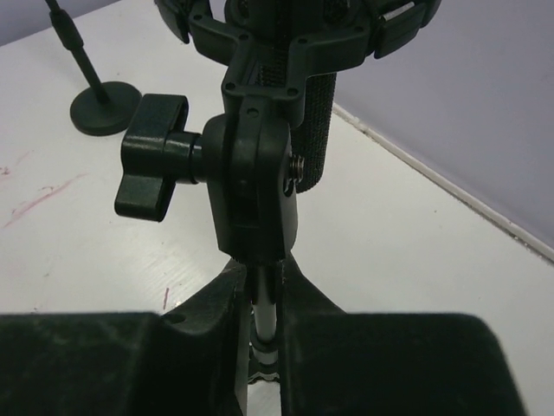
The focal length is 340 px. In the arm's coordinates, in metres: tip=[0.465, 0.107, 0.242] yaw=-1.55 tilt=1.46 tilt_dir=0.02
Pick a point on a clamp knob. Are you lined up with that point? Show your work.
Clamp knob: at (154, 158)
Spot straight below the gripper: (265, 254)
Gap right in the picture ≈ -0.030 m
Gap up in the picture ≈ -0.002 m
Picture right, in the arm's axes = (cos(yaw), sin(yaw)) = (cos(-1.55), sin(-1.55)) = (0.021, -1.000)
Picture up, in the arm's axes = (-sin(yaw), cos(yaw)) = (1.000, 0.021)
Move = gap right · picture right + gap up · picture up = -0.030 · (0.021, -1.000) + (-0.002) · (1.000, 0.021) = (-0.003, 0.030) m
Goal = tip + move = (0.465, 0.107) + (-0.003, 0.030) = (0.462, 0.137) m
Distance to move = √((-0.003)² + 0.030²) = 0.030 m
Lined up (within 0.02 m)? 0.030 ≥ 0.02, so no
